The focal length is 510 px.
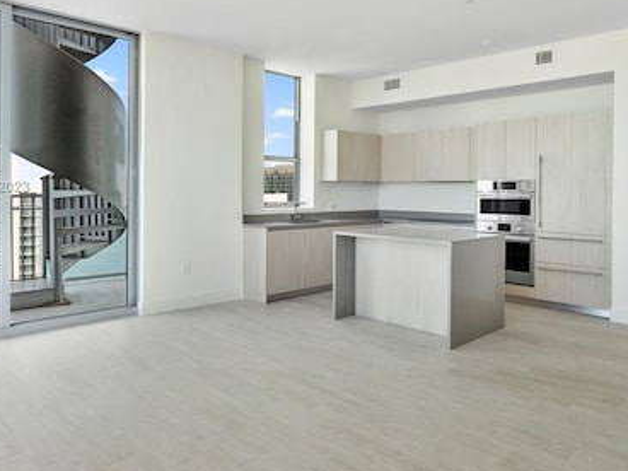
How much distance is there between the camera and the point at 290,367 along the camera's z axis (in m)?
3.86

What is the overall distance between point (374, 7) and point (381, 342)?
9.55 ft

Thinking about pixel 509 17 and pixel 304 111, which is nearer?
pixel 509 17

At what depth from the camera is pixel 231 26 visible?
195 inches

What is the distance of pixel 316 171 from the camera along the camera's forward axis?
7.09m

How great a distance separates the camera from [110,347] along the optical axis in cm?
444

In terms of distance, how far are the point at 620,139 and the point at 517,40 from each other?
1.45 meters

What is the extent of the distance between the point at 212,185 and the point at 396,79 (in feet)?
9.61

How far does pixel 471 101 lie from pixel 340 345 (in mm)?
3966

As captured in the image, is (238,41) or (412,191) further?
(412,191)

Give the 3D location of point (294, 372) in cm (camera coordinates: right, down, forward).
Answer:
(-12, 96, 375)

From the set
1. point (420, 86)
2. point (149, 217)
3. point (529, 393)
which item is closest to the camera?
point (529, 393)

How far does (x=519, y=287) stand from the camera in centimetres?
583

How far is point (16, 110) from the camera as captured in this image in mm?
4701

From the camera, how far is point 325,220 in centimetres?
692

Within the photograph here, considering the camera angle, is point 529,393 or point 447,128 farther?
point 447,128

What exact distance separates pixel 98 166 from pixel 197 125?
109cm

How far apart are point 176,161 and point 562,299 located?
4440 millimetres

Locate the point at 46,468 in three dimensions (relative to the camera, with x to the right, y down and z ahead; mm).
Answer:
(-1216, 1059, 2580)

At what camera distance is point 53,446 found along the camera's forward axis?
278 cm

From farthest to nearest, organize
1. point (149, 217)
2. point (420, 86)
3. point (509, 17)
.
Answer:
point (420, 86)
point (149, 217)
point (509, 17)

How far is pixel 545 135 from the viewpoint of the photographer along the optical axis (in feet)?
17.8

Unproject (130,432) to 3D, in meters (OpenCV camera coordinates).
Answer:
(-0.96, 1.03, 2.92)
